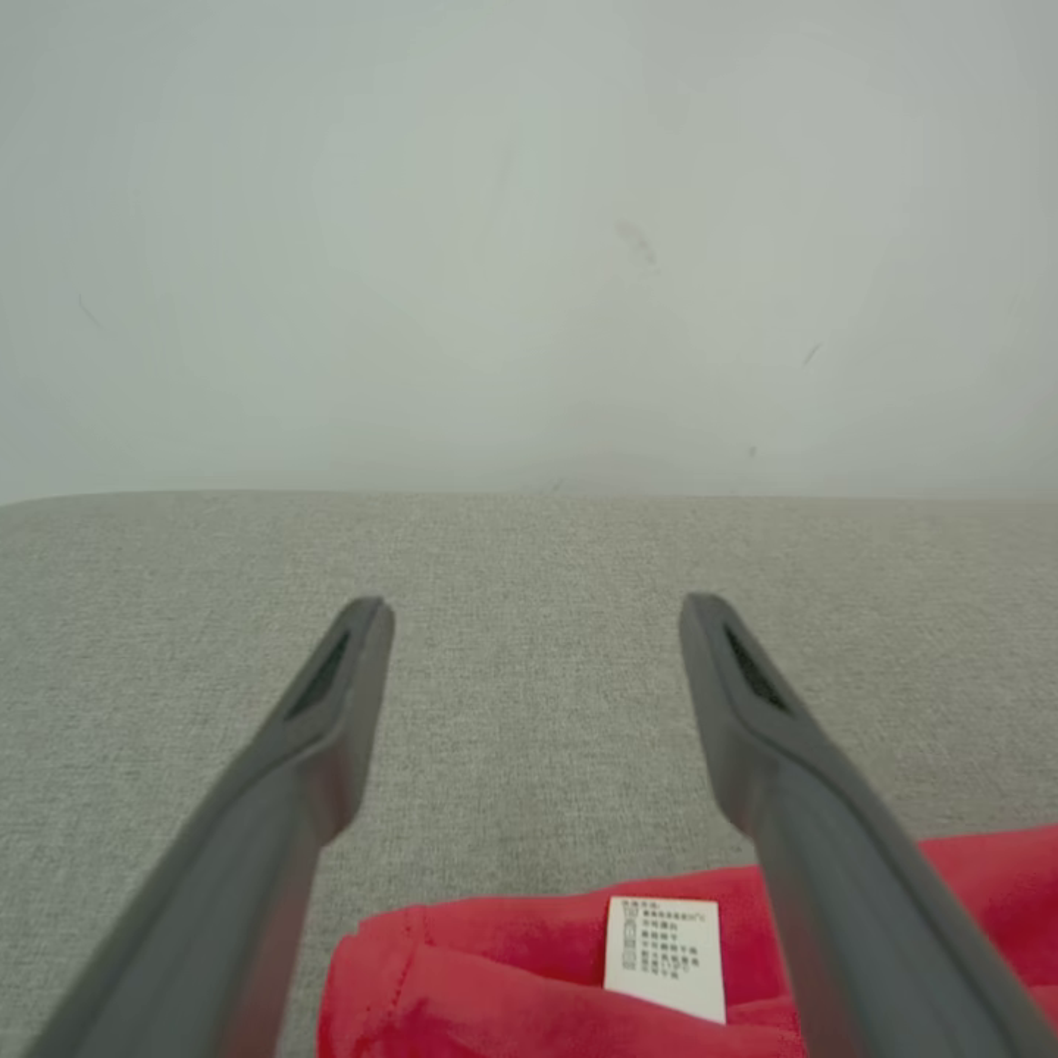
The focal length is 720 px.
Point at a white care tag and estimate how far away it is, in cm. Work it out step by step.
Position in the image: (666, 930)
Opposite edges: (605, 956), (720, 962)
Size in pixels = √((720 - 605)² + (962 - 956)²) = 115 px
True size ≈ 2.7 cm
Distance = focal length · true size / size in pixels = 720 · 2.7 / 115 = 16.9 cm
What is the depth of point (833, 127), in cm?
51.2
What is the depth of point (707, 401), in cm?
62.9
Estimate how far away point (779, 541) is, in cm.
35.1
